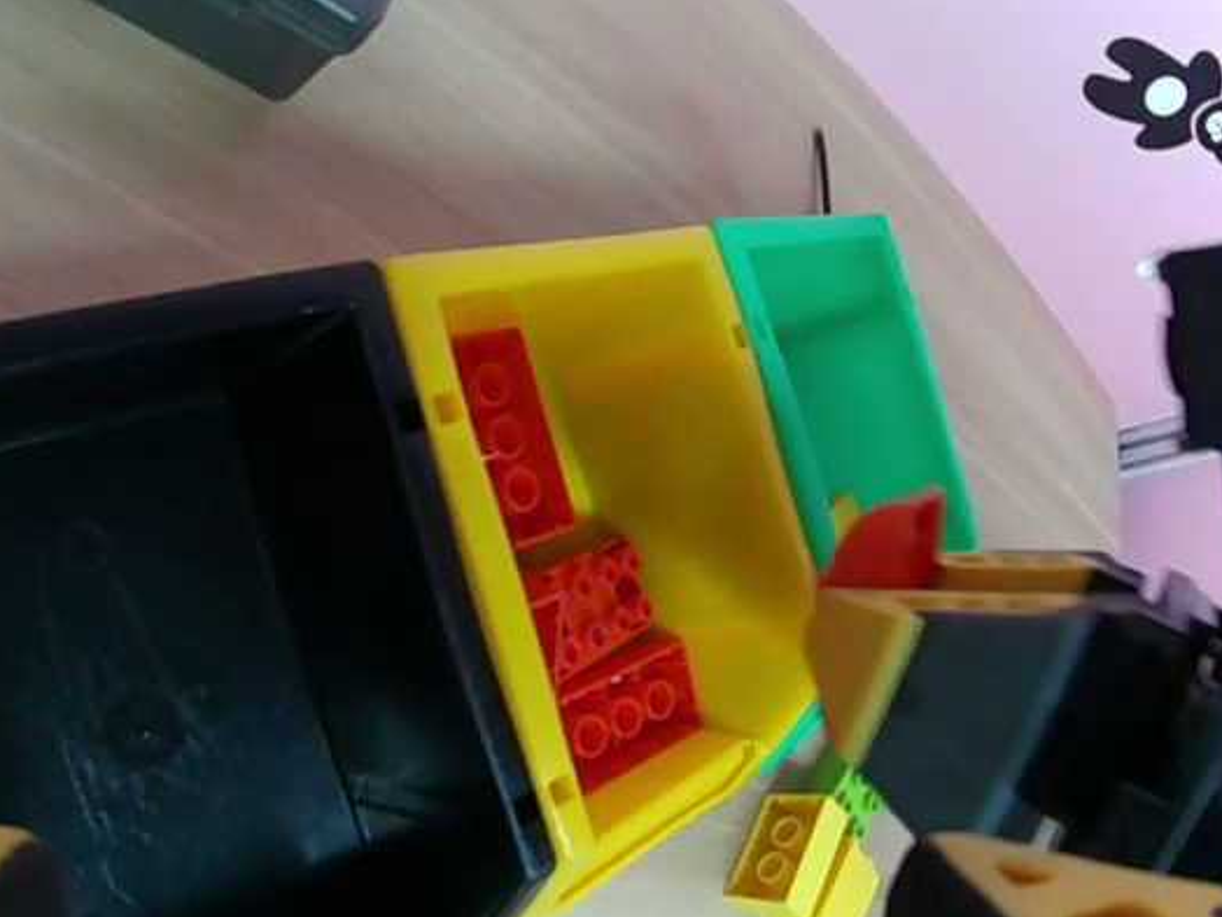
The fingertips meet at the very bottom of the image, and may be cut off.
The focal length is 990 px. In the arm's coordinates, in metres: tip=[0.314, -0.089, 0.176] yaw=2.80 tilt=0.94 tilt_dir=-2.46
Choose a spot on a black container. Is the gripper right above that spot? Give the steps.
Black container: pixel (157, 631)
Where the gripper would land: (82, 766)
Offset right in the image ≈ 0.019 m
Offset up in the image ≈ 0.036 m
Image right, in the arm's axes = (cos(yaw), sin(yaw)) = (cos(2.80), sin(2.80)) = (-0.942, 0.335)
Image up, in the arm's axes = (-sin(yaw), cos(yaw)) = (-0.335, -0.942)
Move = offset right × image right + offset up × image up = 0.019 × (-0.942, 0.335) + 0.036 × (-0.335, -0.942) = (-0.030, -0.028) m
Goal = tip + move = (0.314, -0.089) + (-0.030, -0.028) = (0.284, -0.117) m
Distance to move = √((-0.030)² + (-0.028)²) = 0.041 m
Lined up (within 0.02 m)? 0.041 ≥ 0.02, so no
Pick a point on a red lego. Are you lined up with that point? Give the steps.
Red lego: pixel (896, 542)
Where the gripper would land: (82, 766)
Offset right in the image ≈ 0.151 m
Offset up in the image ≈ 0.055 m
Image right, in the arm's axes = (cos(yaw), sin(yaw)) = (cos(2.80), sin(2.80)) = (-0.942, 0.335)
Image up, in the arm's axes = (-sin(yaw), cos(yaw)) = (-0.335, -0.942)
Move = offset right × image right + offset up × image up = 0.151 × (-0.942, 0.335) + 0.055 × (-0.335, -0.942) = (-0.161, -0.001) m
Goal = tip + move = (0.314, -0.089) + (-0.161, -0.001) = (0.153, -0.090) m
Distance to move = √((-0.161)² + (-0.001)²) = 0.161 m
Lined up (within 0.02 m)? 0.161 ≥ 0.02, so no
